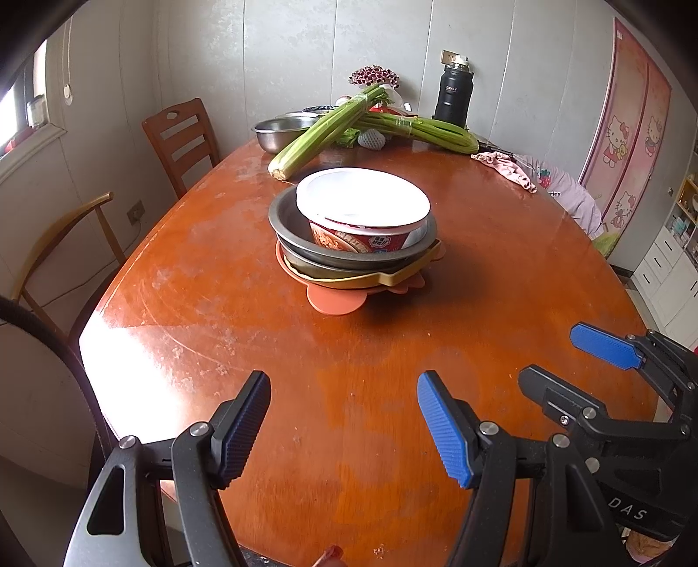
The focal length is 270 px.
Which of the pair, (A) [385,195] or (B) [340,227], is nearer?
(B) [340,227]

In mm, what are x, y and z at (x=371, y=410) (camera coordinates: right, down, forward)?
(18, 75, 180)

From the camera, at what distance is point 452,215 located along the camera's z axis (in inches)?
14.41

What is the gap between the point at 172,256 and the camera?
0.279m

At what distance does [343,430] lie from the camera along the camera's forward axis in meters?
0.170

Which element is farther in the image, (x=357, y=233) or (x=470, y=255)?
(x=470, y=255)

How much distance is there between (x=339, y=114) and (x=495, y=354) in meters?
0.484

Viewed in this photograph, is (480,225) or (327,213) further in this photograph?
(480,225)

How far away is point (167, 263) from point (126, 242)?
971 mm

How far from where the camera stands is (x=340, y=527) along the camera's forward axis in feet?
0.410

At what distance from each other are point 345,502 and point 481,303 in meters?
0.222

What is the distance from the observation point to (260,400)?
0.099 meters

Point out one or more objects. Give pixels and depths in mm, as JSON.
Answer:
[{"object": "white paper bowl", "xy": [364, 210], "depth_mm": 193}, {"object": "desk", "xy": [480, 262], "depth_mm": 298}, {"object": "metal bowl", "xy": [288, 227], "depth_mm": 210}]

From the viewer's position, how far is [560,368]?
0.204 meters

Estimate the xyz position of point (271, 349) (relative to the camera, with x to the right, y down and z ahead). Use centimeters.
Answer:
(-6.0, 3.6, 20.8)

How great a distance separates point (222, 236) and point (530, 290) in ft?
1.278

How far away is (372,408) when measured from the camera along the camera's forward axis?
181 millimetres

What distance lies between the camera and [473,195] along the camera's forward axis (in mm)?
428
